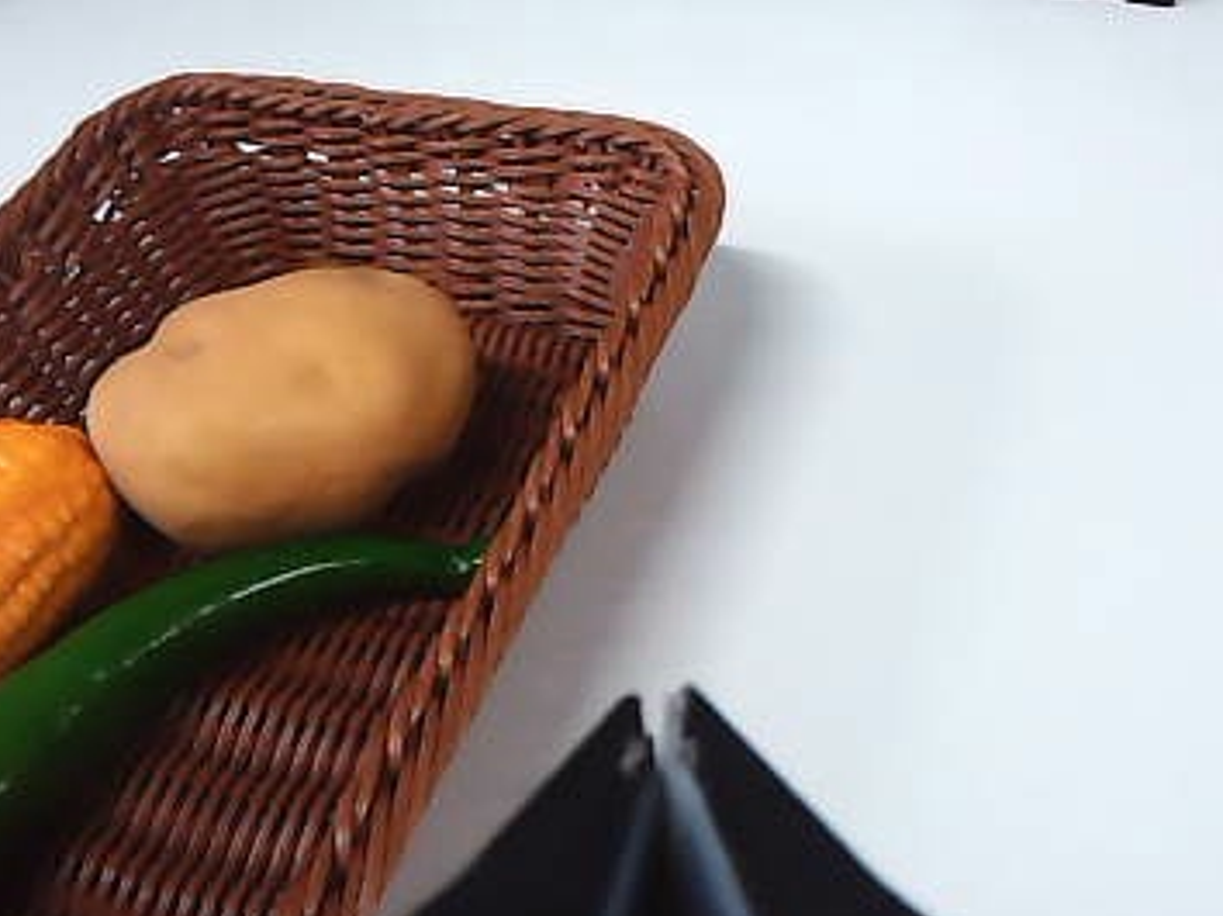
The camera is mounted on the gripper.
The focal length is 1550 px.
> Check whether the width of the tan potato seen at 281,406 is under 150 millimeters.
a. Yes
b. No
a
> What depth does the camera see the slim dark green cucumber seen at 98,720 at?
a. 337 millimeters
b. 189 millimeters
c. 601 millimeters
a
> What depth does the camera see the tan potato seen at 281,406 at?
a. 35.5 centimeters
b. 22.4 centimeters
a
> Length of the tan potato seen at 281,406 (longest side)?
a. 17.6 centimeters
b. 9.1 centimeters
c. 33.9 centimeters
b
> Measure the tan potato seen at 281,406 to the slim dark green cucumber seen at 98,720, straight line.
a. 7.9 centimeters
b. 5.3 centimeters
a
